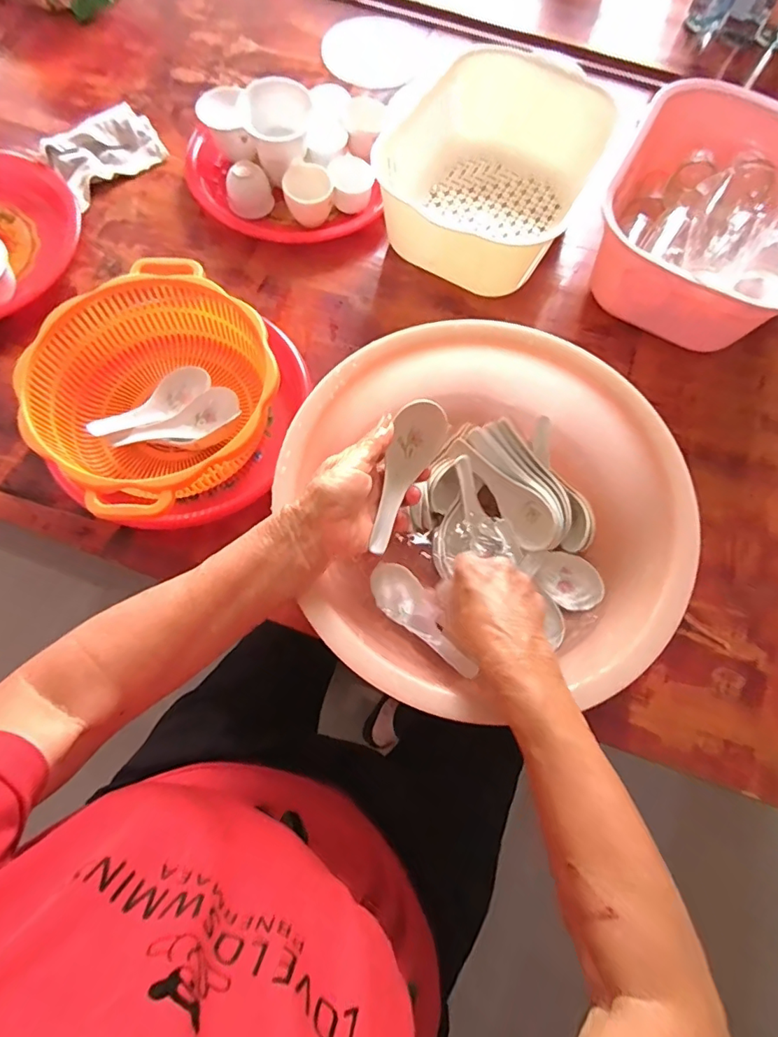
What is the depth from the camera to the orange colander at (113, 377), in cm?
49.7
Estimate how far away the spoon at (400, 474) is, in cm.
41.4
